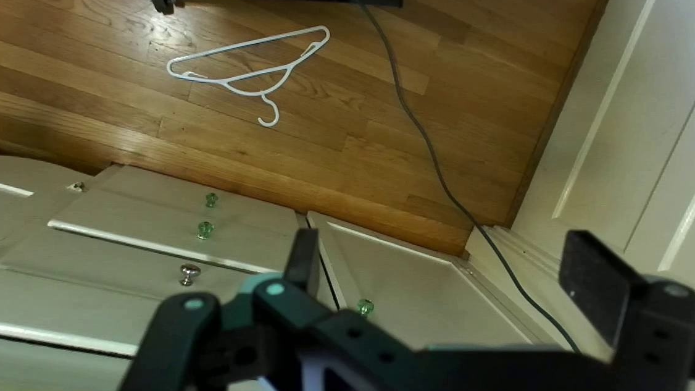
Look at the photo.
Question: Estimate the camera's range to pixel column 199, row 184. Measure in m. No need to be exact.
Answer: around 1.3 m

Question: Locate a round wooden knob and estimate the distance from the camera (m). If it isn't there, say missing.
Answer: missing

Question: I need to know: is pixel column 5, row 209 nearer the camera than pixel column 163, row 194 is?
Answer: yes

